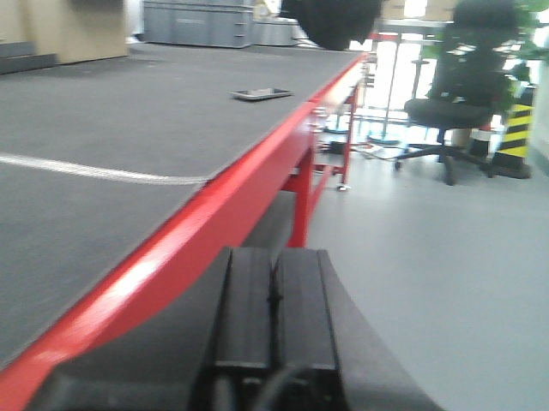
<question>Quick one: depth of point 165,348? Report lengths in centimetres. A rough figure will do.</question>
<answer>Somewhere near 7 cm.</answer>
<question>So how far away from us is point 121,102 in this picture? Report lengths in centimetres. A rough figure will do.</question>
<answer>Depth: 91 cm.</answer>
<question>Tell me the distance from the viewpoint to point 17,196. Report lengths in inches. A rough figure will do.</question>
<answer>18 in.</answer>
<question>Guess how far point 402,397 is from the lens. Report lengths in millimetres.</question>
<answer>About 64 mm from the camera.</answer>
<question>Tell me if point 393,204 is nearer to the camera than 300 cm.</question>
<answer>yes</answer>
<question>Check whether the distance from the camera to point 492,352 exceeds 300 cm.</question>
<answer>no</answer>
